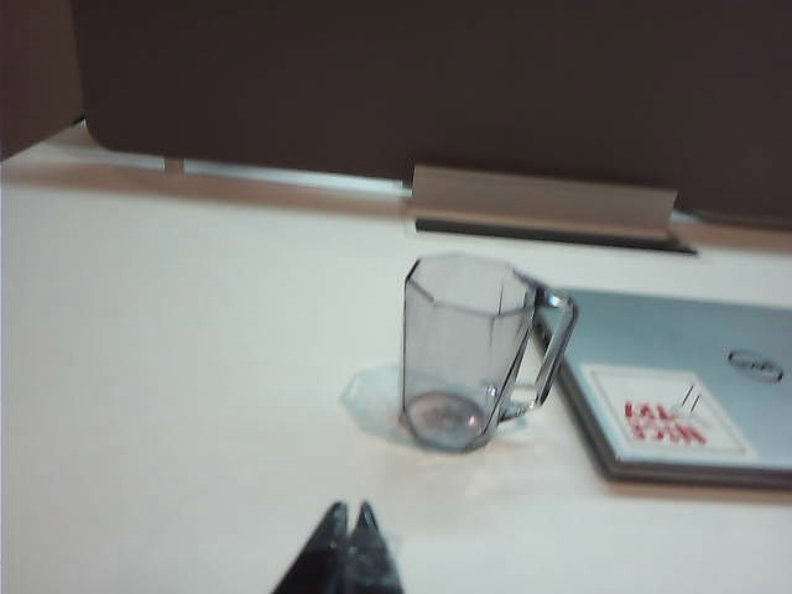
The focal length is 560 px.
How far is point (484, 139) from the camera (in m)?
0.752
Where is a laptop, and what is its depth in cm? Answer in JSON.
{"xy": [677, 386], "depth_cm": 41.1}
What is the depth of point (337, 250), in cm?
60.8
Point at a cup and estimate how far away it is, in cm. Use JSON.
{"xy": [465, 374], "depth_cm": 32.0}
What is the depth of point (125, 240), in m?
0.563
